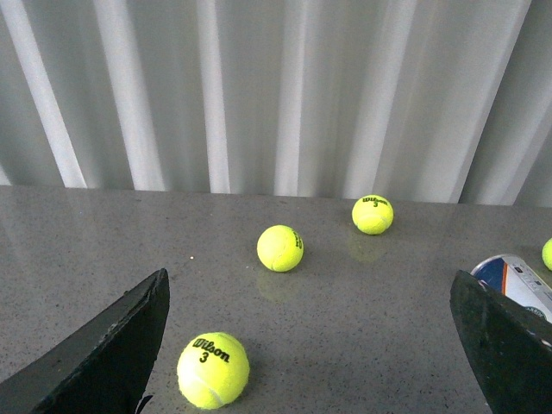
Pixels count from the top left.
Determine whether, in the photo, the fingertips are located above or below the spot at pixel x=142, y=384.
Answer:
Above.
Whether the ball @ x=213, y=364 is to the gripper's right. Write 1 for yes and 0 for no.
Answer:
0
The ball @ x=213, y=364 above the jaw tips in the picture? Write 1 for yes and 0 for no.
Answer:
0.
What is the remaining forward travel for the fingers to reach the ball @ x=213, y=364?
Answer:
Roughly 0.119 meters.
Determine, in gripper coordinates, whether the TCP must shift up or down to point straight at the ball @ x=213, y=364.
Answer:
Down.
